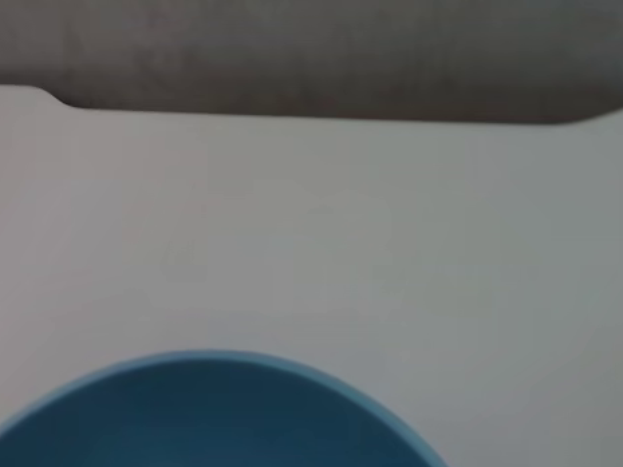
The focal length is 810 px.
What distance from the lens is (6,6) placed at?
561mm

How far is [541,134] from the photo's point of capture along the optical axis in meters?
0.457

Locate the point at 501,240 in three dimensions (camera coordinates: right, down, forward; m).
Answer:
(0.094, 0.003, 0.401)

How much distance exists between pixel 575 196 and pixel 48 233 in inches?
11.33

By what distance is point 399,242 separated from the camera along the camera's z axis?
0.411m

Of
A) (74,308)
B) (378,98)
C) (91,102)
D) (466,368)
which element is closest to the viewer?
(466,368)

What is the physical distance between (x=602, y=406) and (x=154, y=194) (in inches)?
10.67

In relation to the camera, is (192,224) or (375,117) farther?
(375,117)

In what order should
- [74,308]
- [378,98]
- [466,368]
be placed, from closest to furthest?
[466,368], [74,308], [378,98]

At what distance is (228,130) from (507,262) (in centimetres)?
20.6

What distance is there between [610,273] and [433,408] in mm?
109

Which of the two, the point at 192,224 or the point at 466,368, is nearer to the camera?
the point at 466,368

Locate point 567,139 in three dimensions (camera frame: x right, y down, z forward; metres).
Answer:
(0.141, -0.052, 0.451)

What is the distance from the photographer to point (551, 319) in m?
0.359

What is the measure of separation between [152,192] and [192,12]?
123mm

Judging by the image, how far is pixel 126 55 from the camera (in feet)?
1.829

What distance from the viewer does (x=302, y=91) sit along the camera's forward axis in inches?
20.91

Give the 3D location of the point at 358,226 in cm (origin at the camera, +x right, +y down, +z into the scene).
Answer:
(2.5, -0.4, 42.5)

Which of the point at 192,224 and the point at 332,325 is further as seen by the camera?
the point at 192,224

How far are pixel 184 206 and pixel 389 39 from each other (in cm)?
15.8

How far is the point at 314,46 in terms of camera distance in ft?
1.657

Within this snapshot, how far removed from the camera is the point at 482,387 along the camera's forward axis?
33.8 centimetres

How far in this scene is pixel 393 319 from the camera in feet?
1.225
